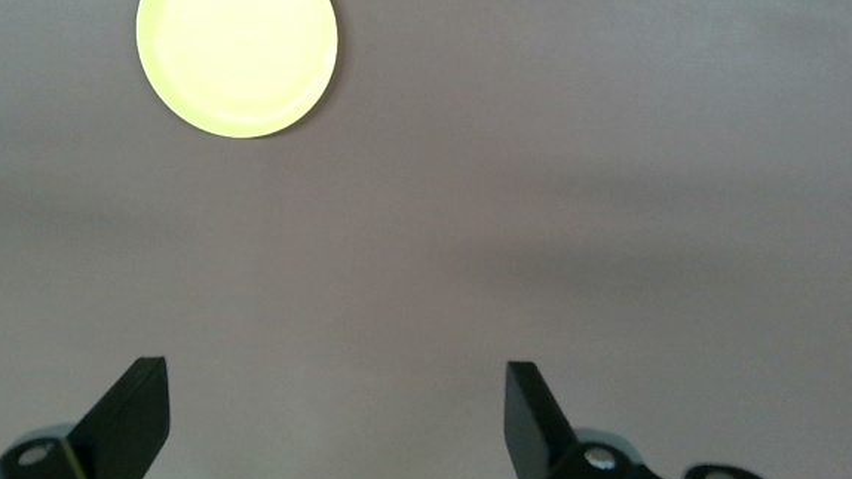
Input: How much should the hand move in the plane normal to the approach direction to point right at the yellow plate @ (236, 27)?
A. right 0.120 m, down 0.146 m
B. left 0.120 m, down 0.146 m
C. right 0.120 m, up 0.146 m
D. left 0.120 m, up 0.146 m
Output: D
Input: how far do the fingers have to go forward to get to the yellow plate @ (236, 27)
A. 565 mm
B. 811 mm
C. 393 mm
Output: C
